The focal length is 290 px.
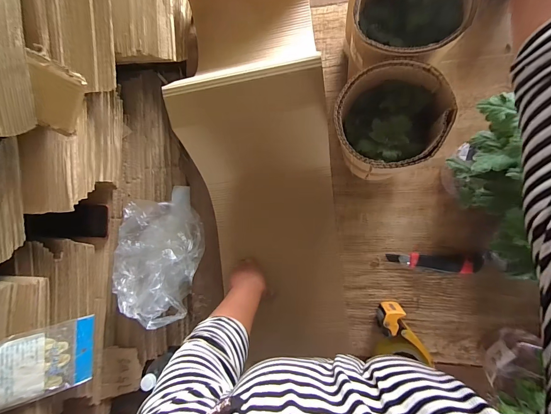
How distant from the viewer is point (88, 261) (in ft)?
2.022

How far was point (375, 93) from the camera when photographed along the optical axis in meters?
0.386

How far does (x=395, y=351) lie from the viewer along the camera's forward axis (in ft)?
2.072

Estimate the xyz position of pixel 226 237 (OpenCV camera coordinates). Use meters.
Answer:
(-0.120, 0.073, 0.696)

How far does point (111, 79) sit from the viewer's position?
54.3 centimetres

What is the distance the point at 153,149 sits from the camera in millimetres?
718

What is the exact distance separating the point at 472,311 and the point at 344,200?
1.128ft

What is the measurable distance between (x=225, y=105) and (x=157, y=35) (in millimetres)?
233

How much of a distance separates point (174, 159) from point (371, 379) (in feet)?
2.178

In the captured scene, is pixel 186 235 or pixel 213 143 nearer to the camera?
pixel 213 143

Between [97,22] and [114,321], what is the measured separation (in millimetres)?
640

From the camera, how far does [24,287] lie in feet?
1.706

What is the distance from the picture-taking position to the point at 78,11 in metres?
0.491

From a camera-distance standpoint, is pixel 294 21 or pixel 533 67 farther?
pixel 294 21

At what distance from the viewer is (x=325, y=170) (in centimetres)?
62.9

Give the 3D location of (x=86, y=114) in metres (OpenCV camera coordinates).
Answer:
(-0.370, -0.181, 0.541)

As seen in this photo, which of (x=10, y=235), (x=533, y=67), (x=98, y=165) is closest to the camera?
(x=533, y=67)

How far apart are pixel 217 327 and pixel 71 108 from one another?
0.416 metres

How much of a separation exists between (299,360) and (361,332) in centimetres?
37.9

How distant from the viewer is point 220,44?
69.3 centimetres

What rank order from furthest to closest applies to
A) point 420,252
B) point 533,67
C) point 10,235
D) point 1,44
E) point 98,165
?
point 420,252 → point 98,165 → point 10,235 → point 1,44 → point 533,67

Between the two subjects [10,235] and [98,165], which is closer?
[10,235]

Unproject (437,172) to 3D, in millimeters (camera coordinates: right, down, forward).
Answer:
(350, -77, 628)
